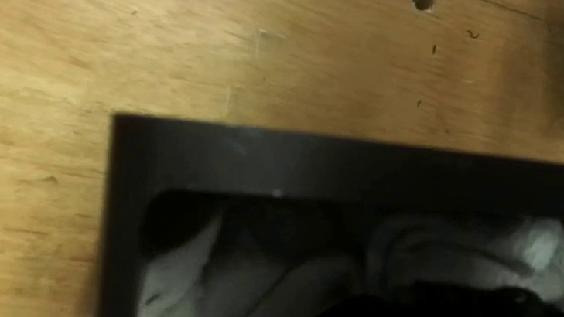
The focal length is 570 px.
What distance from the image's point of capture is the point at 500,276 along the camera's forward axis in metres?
0.128

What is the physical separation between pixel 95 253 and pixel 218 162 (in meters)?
0.144

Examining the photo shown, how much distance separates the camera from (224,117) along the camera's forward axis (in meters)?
0.219

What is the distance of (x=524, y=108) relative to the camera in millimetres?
241

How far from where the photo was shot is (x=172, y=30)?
21.5 cm

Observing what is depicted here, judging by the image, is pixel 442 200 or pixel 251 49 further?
pixel 251 49

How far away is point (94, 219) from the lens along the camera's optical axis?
8.25 inches

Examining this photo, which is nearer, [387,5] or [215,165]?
[215,165]

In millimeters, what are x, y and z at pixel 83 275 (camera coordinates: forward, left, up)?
(209, 70, -42)

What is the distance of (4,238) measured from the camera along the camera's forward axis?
205 mm

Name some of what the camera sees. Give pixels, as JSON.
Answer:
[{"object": "white towel", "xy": [551, 255]}]

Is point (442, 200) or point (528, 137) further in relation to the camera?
point (528, 137)

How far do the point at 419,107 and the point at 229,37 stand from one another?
81 mm

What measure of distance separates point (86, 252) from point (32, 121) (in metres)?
0.049

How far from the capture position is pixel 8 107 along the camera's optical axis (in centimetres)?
20.6

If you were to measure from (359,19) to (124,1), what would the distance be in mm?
87

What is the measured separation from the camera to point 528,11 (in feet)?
0.792

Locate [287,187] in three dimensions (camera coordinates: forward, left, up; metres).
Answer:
(0.083, -0.001, -0.004)
